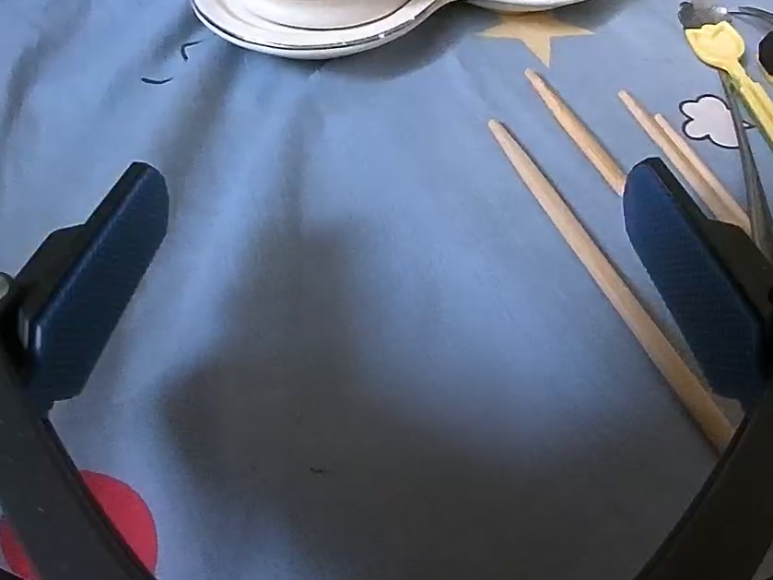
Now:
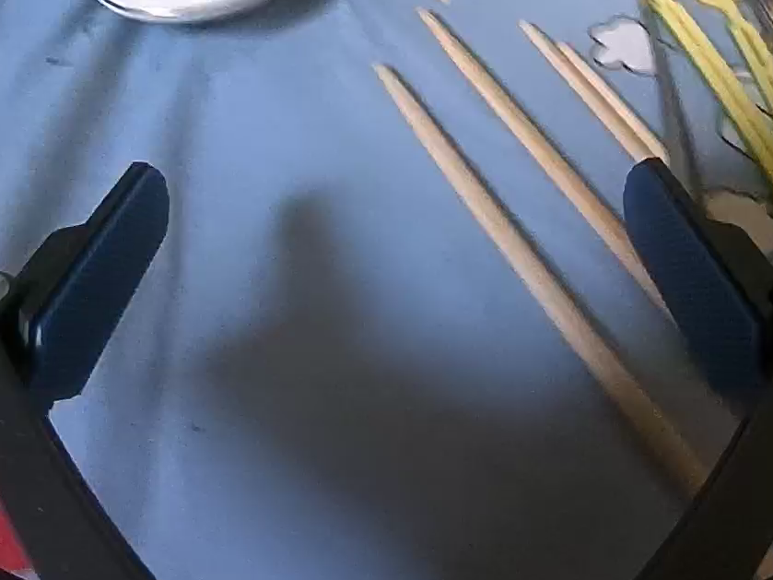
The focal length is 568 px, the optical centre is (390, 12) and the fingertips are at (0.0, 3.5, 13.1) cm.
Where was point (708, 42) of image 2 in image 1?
out of view
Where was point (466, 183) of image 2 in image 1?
[583, 243]
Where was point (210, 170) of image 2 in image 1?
[322, 211]
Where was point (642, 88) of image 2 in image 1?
[727, 161]
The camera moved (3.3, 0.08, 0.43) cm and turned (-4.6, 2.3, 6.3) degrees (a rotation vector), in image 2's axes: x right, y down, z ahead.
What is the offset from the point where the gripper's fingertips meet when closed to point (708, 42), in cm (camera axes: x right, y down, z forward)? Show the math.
In image 1: out of view, so can't triangulate
Depth ≈ 18.0 cm
Right of the camera ≈ 11.4 cm
Down from the camera ≈ 1.1 cm
Offset = (right, down, depth) − fingertips = (11.4, 1.1, 18.0) − (0.0, 3.5, 13.1) = (11.4, -2.4, 4.9) cm
Would the fingertips close on that exact spot? no
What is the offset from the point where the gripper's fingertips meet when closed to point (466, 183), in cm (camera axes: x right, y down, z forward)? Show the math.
In image 1: (583, 243)
Lens distortion: too large to triangulate
Depth ≈ 14.8 cm
Right of the camera ≈ 2.1 cm
Down from the camera ≈ 4.6 cm
Offset = (right, down, depth) − fingertips = (2.1, 4.6, 14.8) − (0.0, 3.5, 13.1) = (2.1, 1.1, 1.7) cm
Would the fingertips close on that exact spot? maybe
